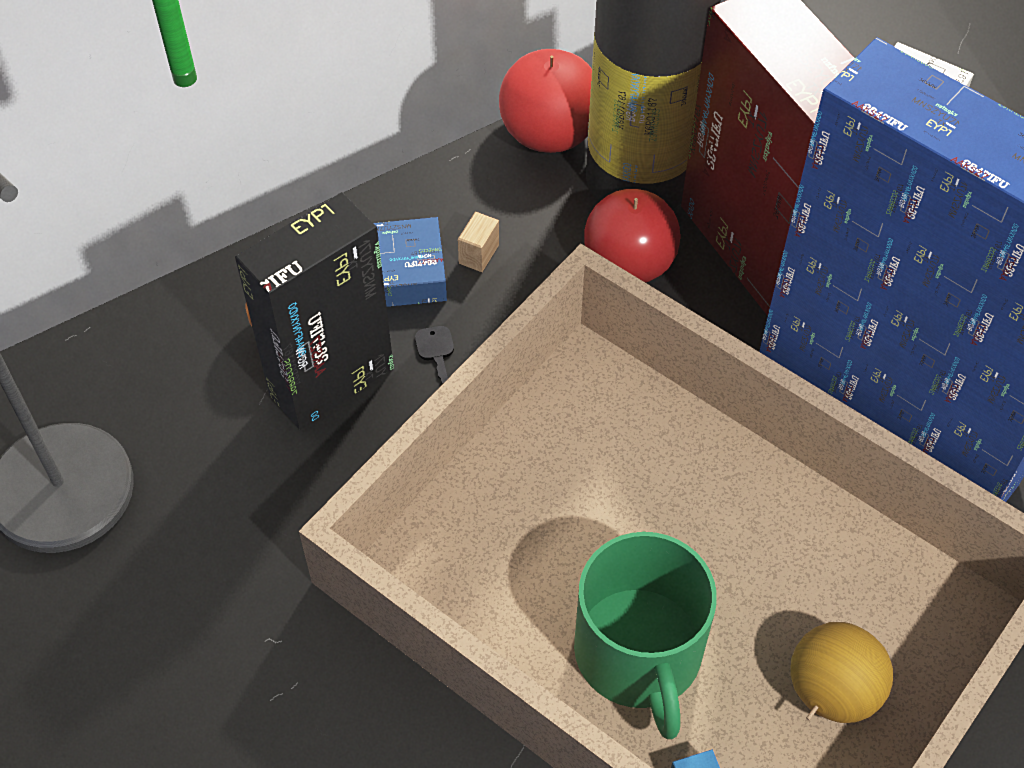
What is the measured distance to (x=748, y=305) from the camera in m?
1.148

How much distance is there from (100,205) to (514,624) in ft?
1.890

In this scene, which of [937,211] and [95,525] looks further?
[95,525]

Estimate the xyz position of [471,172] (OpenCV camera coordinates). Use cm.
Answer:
(-3.3, -17.3, 122.3)

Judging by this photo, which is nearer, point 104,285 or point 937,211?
point 937,211

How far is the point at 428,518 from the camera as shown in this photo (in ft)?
3.423

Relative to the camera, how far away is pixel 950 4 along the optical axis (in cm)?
133.1

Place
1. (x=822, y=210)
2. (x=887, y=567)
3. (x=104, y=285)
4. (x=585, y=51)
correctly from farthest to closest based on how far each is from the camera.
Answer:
(x=585, y=51)
(x=104, y=285)
(x=887, y=567)
(x=822, y=210)

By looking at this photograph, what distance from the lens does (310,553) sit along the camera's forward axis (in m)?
0.974

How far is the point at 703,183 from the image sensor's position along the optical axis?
1.148 meters

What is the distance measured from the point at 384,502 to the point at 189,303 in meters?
0.257

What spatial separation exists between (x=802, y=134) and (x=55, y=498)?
0.567 m

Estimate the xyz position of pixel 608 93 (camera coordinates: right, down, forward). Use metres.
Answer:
(0.071, -0.214, 1.102)

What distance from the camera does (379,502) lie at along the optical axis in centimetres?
100.3

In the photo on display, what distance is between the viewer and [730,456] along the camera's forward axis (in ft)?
3.513

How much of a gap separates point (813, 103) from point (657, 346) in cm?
21.2

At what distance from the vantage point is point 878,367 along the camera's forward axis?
38.85 inches
